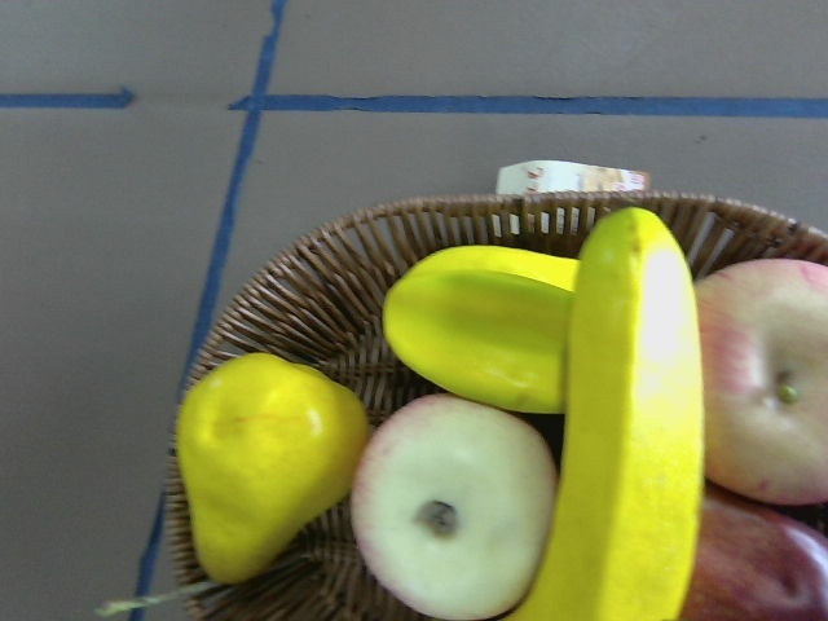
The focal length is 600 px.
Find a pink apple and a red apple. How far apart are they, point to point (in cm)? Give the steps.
Pink apple: pixel (763, 307), depth ~ 18.4 cm
Red apple: pixel (760, 569), depth ~ 17.8 cm
Difference across the image ~ 7.9 cm
Depth difference = 18.4 - 17.8 = 0.6 cm
Straight-line distance = sqrt(difference across the image**2 + depth difference**2) = sqrt(7.9**2 + 0.6**2) = 7.9 cm
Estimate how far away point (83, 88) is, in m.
0.374
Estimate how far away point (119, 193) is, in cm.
35.1
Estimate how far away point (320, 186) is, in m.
0.324
